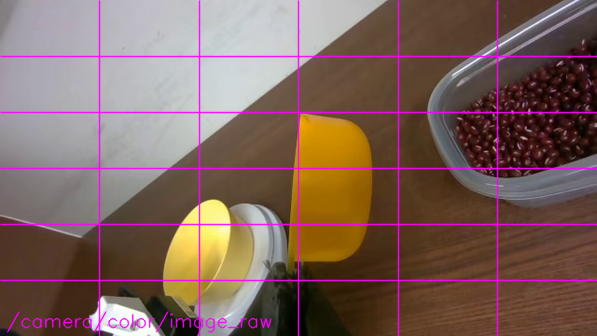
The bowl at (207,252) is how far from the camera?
392 mm
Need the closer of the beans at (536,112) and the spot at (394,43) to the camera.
the beans at (536,112)
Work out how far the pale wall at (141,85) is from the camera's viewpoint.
562 mm
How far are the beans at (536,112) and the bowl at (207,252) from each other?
369 mm
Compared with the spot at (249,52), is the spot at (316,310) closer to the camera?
yep
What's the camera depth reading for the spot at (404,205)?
290 mm
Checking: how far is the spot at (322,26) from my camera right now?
500 mm
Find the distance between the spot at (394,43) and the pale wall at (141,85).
449 mm
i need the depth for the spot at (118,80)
552 mm
